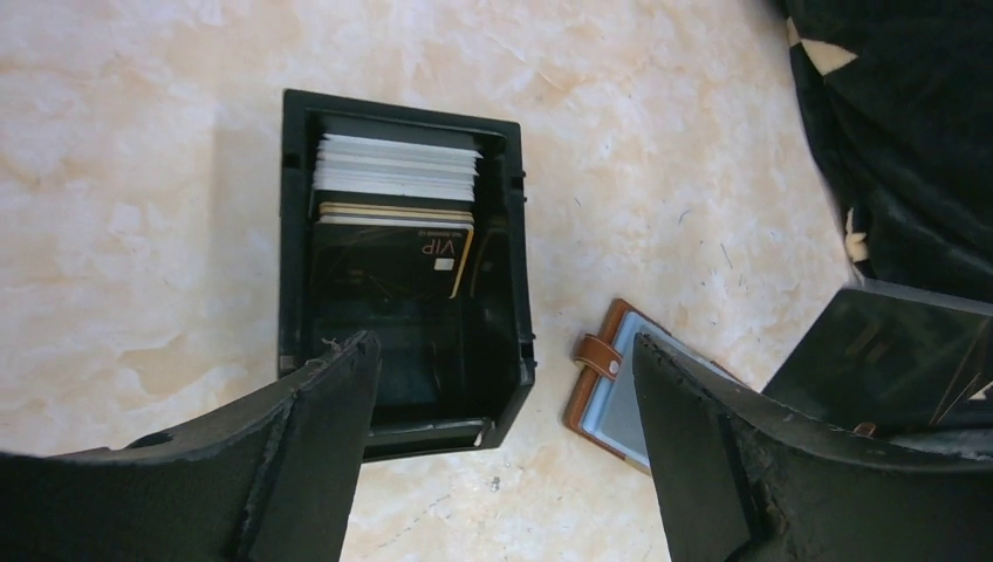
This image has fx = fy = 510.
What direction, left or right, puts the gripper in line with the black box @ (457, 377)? Left
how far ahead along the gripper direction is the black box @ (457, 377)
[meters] 0.078 m
